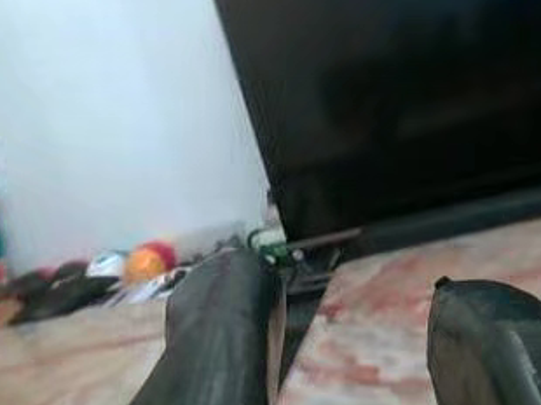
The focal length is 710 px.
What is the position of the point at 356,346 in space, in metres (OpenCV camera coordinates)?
(0.076, 0.127, 0.620)

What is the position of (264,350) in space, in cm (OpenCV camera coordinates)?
(-0.1, 1.7, 7.9)

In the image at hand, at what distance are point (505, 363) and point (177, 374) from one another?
0.034 meters

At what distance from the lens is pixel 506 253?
0.738 meters

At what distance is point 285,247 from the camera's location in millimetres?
1418

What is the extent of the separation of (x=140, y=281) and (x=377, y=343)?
94.1 centimetres

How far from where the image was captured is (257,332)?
81 millimetres

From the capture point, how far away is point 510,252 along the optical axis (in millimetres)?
740

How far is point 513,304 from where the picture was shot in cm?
8.3

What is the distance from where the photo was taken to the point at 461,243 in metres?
0.818

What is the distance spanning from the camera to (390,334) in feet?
2.048

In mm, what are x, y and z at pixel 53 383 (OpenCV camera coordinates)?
(-239, 198, 773)

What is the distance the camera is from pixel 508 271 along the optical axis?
2.259ft

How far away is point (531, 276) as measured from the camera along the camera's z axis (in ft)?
2.151

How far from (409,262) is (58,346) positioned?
0.451 metres

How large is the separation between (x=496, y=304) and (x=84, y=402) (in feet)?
2.192
